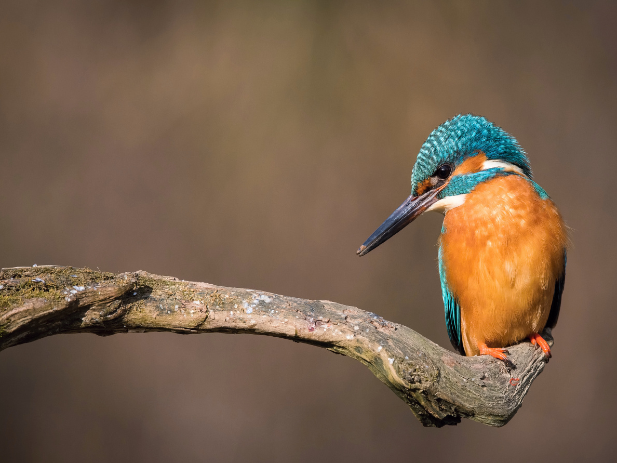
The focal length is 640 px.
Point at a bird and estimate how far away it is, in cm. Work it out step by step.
Location: (487, 238)
Edges: (452, 118), (510, 362)
Size in the image = sqrt((510 - 452)^2 + (362 - 118)^2) = 251 px
Physical size ≈ 11.5 cm
Depth = focal length * physical size / size in the image = 640 * 11.5 / 251 = 29.3 cm
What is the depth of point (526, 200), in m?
0.284
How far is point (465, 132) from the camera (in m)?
0.293
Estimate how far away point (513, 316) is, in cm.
29.2
